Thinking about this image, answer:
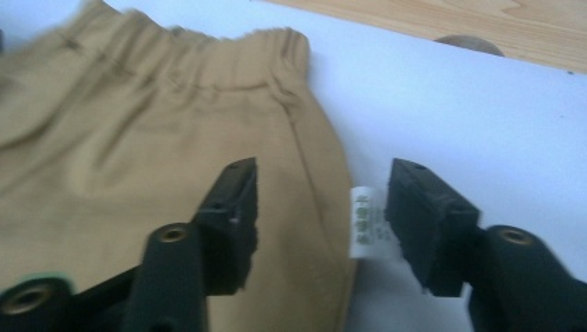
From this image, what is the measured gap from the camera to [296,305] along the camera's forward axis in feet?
0.299

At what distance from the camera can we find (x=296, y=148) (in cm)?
12.3

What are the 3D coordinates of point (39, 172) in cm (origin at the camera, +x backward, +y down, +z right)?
(-14.0, 0.3, -11.9)

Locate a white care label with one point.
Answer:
(367, 223)

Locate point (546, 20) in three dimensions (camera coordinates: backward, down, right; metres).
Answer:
(-0.194, -0.095, 0.164)

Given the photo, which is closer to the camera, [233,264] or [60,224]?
[233,264]

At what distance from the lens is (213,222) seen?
2.58 inches

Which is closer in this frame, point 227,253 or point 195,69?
point 227,253

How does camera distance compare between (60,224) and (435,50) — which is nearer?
(60,224)

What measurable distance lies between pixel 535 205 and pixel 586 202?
0.018 metres

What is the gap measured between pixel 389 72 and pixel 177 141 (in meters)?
0.116

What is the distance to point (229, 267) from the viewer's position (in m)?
0.069

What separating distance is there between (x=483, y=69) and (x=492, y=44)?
54mm

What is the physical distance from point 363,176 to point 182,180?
0.078m

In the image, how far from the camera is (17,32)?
0.803 ft

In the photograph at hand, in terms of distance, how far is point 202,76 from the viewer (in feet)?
0.547

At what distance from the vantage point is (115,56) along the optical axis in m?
0.186

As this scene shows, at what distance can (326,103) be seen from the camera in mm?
159
